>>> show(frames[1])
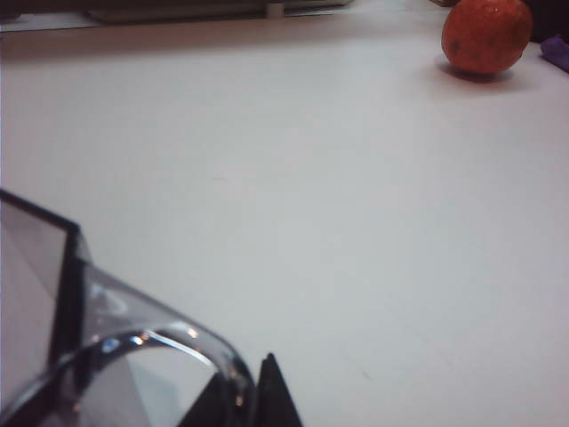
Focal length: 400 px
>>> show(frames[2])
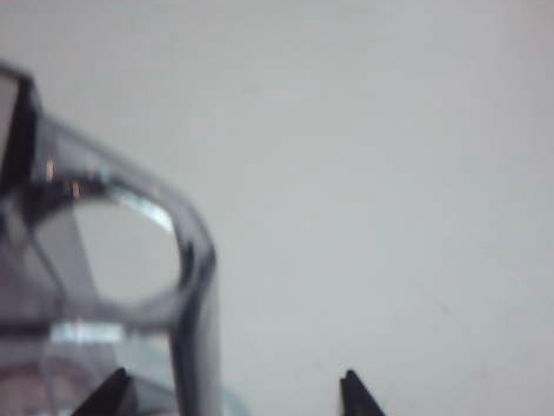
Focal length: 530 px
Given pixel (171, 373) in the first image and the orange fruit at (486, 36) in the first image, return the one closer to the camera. Looks like pixel (171, 373) in the first image.
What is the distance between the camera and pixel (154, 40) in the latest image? Approximately 31.8 cm.
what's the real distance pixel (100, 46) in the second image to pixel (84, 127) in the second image Somewhere around 8.0 cm.
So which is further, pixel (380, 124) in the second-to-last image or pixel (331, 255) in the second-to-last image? I think pixel (380, 124) in the second-to-last image.
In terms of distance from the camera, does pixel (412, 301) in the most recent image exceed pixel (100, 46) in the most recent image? No
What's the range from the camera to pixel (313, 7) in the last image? Pixel (313, 7) in the last image sits about 34.6 cm away.
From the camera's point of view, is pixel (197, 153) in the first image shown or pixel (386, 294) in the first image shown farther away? The more distant is pixel (197, 153) in the first image shown.
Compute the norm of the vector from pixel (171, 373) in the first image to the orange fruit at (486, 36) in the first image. I'd say 37.1 cm.
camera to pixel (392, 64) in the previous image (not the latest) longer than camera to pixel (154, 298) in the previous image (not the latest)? Yes
